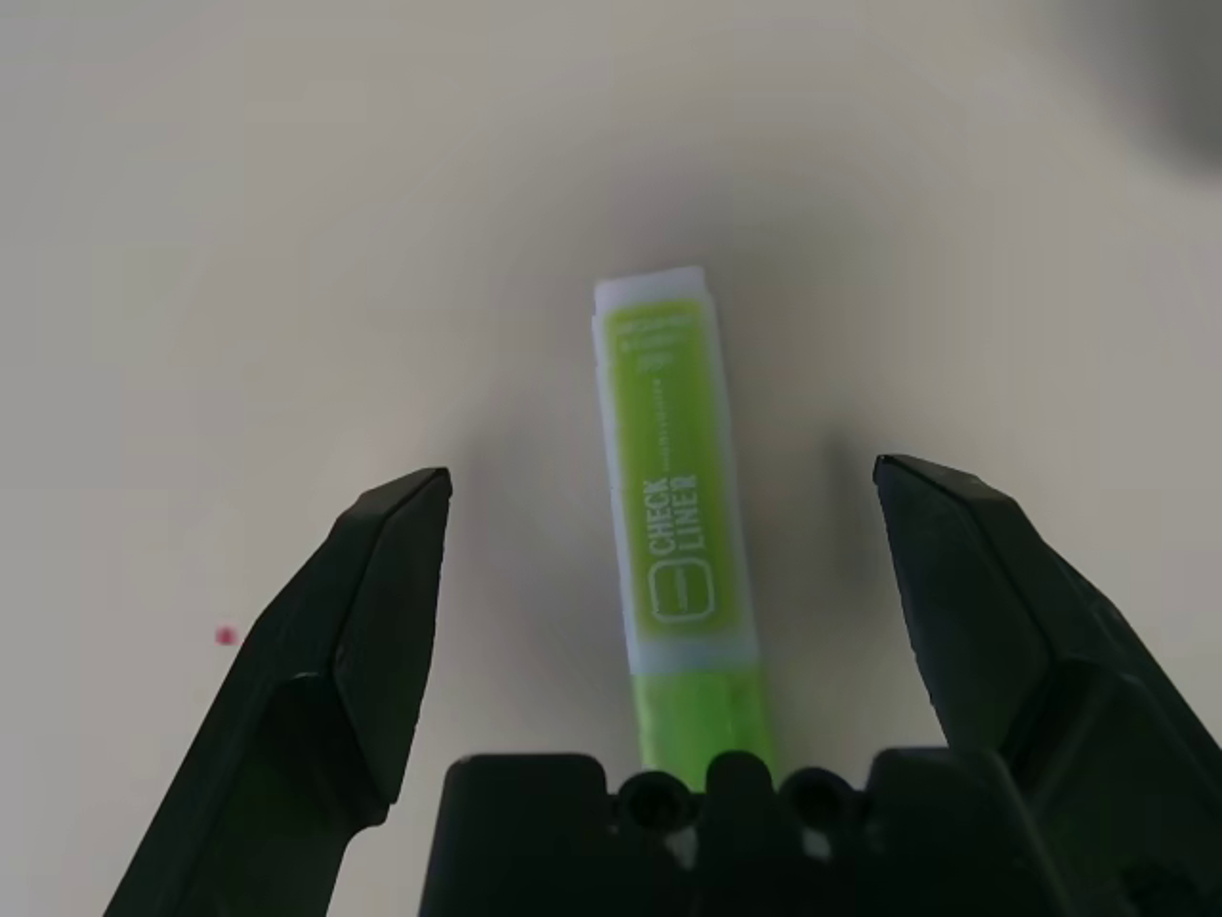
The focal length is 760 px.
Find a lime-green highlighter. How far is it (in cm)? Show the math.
Location: (678, 554)
Endpoints: (615, 538), (740, 521)
Size in the image = sqrt((740 - 615)^2 + (538 - 521)^2) = 126 px
Real size ≈ 2.4 cm
Distance from the camera = focal length * real size / size in the image = 760 * 2.4 / 126 = 14.5 cm
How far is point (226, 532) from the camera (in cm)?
18.0
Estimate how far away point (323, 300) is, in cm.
17.7
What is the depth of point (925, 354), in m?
0.15
